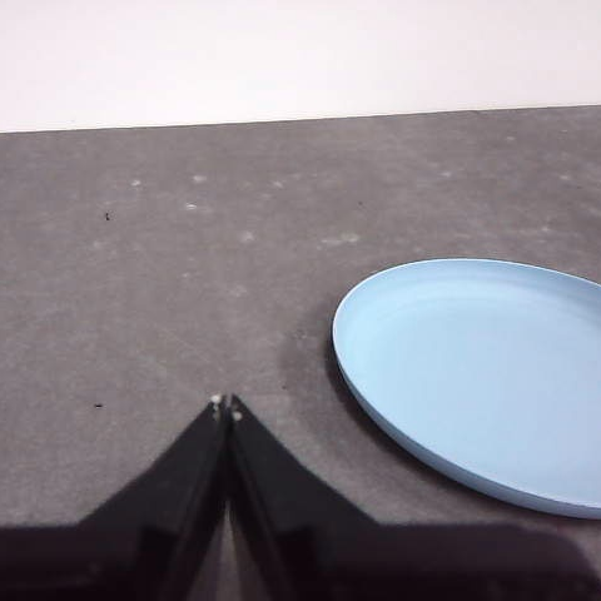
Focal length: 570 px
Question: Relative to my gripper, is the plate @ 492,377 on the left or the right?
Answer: Right.

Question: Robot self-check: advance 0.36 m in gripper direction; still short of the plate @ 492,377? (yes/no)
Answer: No.

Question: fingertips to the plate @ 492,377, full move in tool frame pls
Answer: Right by 0.150 m, down by 0.081 m, forward by 0.172 m.

